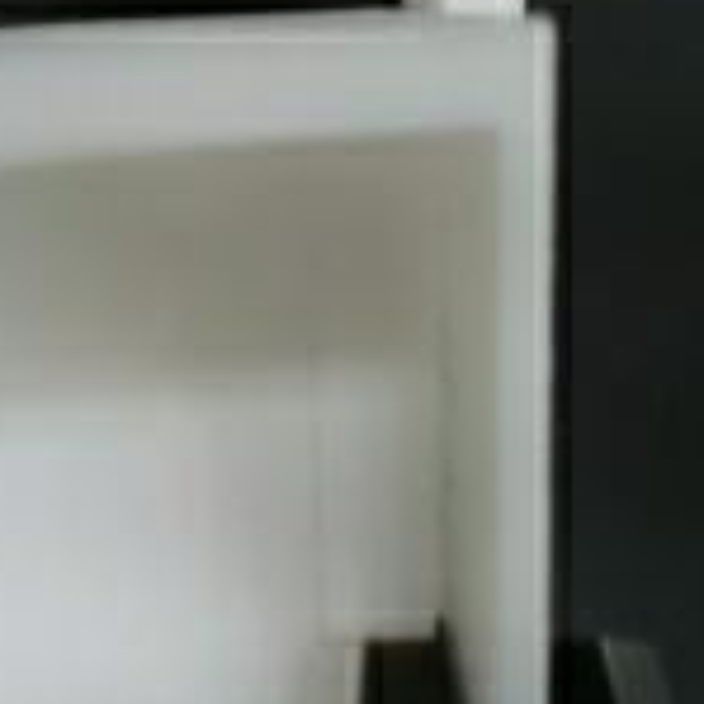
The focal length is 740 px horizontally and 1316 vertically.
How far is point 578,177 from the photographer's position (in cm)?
21.0

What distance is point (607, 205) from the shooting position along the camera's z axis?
21.3cm

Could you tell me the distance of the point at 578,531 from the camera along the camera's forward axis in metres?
0.225

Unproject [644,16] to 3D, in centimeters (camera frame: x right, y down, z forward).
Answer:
(8.5, -5.5, 20.9)

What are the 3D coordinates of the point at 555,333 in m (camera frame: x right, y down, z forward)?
(0.059, -0.003, 0.214)

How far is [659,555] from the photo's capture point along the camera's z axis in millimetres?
234

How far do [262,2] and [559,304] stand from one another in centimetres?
9.7

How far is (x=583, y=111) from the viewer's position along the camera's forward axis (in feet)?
0.680

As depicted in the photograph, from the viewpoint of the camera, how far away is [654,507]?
232 millimetres

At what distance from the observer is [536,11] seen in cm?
19.9

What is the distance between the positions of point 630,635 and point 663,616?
0.50 inches

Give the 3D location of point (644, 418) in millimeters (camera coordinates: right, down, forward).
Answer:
(92, 12, 227)

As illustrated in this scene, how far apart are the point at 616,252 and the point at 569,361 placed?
2.3cm

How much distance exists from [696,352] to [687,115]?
0.043m

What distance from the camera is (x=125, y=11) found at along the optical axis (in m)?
0.172

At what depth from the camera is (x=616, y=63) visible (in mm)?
208

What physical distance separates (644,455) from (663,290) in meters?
0.030

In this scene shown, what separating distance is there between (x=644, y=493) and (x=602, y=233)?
5.1 cm
